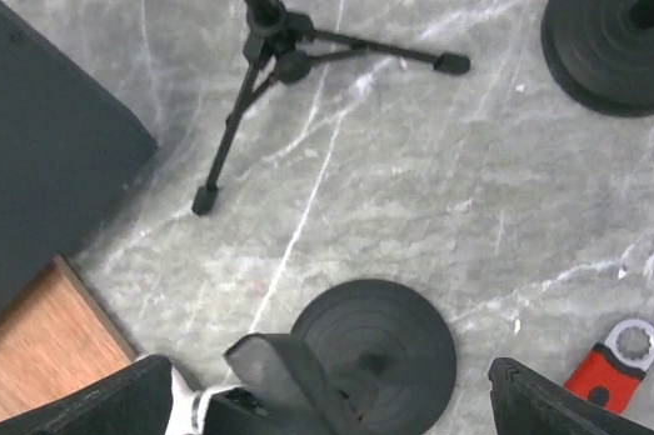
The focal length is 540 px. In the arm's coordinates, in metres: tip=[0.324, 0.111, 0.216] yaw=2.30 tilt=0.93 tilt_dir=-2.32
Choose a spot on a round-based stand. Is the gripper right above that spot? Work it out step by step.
Round-based stand: pixel (373, 330)
Where the gripper would land: (381, 343)
Offset right in the image ≈ -0.005 m
Offset up in the image ≈ 0.008 m
Image right, in the arm's axes = (cos(yaw), sin(yaw)) = (cos(2.30), sin(2.30)) = (-0.666, 0.746)
Image up, in the arm's axes = (-sin(yaw), cos(yaw)) = (-0.746, -0.666)
Move = offset right · image right + offset up · image up = -0.005 · (-0.666, 0.746) + 0.008 · (-0.746, -0.666) = (-0.003, -0.009) m
New position = tip + move = (0.324, 0.111) + (-0.003, -0.009) = (0.321, 0.102) m
Distance to move = √((-0.003)² + (-0.009)²) = 0.009 m
Lined up (within 0.02 m)? 0.009 < 0.02, so yes
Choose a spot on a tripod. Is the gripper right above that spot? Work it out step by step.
Tripod: pixel (281, 28)
Where the gripper would land: (381, 343)
Offset right in the image ≈ -0.048 m
Offset up in the image ≈ 0.173 m
Image right, in the arm's axes = (cos(yaw), sin(yaw)) = (cos(2.30), sin(2.30)) = (-0.666, 0.746)
Image up, in the arm's axes = (-sin(yaw), cos(yaw)) = (-0.746, -0.666)
Move = offset right · image right + offset up · image up = -0.048 · (-0.666, 0.746) + 0.173 · (-0.746, -0.666) = (-0.097, -0.151) m
New position = tip + move = (0.324, 0.111) + (-0.097, -0.151) = (0.227, -0.040) m
Distance to move = √((-0.097)² + (-0.151)²) = 0.179 m
Lined up (within 0.02 m)? 0.179 ≥ 0.02, so no
